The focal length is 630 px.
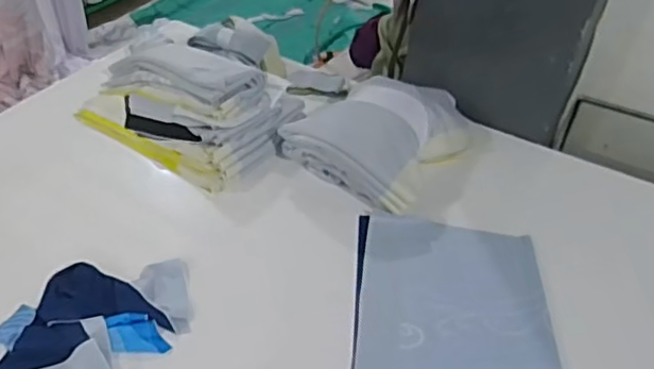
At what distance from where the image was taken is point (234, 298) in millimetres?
957

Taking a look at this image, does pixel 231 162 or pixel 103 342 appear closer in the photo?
pixel 103 342

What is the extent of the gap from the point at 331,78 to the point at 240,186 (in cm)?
42.3

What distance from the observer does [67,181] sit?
1140mm

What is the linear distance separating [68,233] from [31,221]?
0.242 ft

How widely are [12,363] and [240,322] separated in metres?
0.319

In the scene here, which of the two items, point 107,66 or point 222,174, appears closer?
point 222,174

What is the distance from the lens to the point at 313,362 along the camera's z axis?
0.889 metres

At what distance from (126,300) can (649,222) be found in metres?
1.019

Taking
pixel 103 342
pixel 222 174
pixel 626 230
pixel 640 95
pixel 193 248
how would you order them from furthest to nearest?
1. pixel 640 95
2. pixel 626 230
3. pixel 222 174
4. pixel 193 248
5. pixel 103 342

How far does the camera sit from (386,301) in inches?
38.85

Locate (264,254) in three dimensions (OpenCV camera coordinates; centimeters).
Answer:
(-10.5, 11.5, 104.1)

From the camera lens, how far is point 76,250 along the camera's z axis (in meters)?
1.006

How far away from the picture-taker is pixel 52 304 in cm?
88.2

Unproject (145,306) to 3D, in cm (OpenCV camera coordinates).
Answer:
(-26.6, 17.9, 90.2)

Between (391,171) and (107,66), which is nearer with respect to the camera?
(391,171)

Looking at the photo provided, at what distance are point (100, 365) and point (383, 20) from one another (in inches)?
45.54

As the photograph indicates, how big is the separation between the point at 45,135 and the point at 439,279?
2.653 ft

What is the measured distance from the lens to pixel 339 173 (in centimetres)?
116.7

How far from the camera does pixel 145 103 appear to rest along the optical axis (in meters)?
1.238

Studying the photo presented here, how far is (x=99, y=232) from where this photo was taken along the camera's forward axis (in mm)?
1055

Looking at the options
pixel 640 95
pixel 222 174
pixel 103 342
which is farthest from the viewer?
pixel 640 95

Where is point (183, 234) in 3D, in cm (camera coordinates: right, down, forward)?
(-24.7, 8.5, 105.6)
